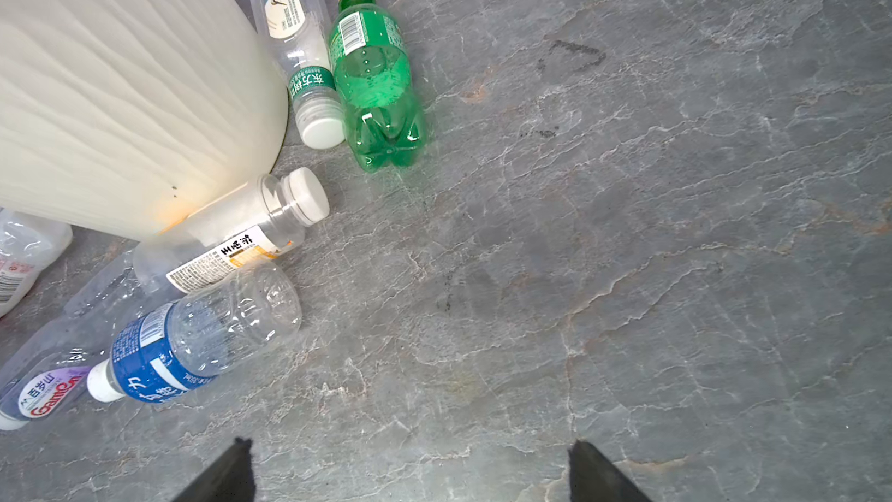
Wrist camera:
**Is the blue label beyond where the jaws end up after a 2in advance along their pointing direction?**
Yes.

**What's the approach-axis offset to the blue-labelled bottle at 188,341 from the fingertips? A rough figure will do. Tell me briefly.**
5in forward.

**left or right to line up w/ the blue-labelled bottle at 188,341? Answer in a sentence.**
I'm going with left.

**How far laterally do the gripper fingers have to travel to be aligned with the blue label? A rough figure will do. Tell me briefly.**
Something like 7in left.

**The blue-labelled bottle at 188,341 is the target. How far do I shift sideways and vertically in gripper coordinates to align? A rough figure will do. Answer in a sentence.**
Go 6in left and 3in down.

